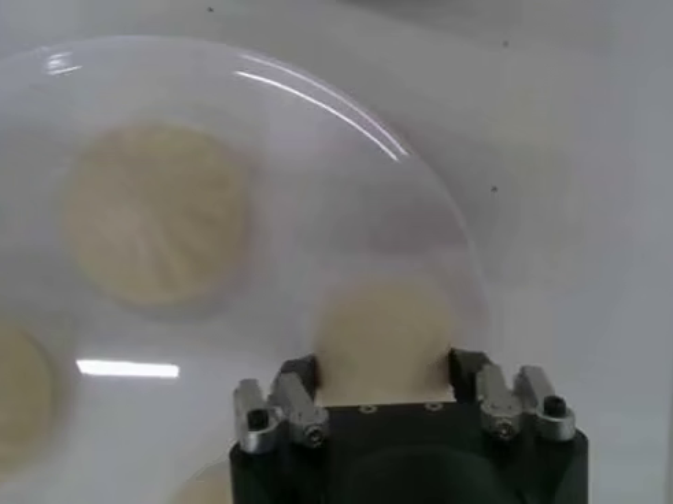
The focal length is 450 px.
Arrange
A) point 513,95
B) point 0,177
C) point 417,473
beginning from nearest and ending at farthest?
point 417,473, point 0,177, point 513,95

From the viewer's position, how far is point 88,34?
227 millimetres

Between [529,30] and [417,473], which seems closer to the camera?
[417,473]

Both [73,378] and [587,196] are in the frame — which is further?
[587,196]

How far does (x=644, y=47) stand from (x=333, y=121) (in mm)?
234

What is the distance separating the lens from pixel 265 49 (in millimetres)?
246

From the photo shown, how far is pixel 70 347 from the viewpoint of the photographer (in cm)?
24.7

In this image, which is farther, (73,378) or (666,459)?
(666,459)

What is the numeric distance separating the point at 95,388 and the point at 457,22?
295mm

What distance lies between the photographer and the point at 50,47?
0.800 ft

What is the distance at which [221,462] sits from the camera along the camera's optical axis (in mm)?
250

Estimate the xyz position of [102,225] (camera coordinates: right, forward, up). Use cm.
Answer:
(-12.4, 24.5, 1.4)

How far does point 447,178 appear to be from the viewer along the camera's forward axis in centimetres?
26.7

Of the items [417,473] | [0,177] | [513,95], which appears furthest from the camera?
[513,95]

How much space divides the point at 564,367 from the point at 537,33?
0.711ft

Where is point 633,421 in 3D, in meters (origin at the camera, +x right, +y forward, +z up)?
(0.203, 0.292, -0.115)

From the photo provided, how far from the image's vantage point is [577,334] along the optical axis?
284 millimetres

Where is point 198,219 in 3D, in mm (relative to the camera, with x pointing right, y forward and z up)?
(-74, 249, 17)

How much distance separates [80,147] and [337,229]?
0.143 m

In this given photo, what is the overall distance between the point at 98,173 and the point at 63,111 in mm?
36

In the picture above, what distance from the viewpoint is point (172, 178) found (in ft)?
0.813

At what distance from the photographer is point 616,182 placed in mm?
295

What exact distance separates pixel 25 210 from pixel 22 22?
90 mm
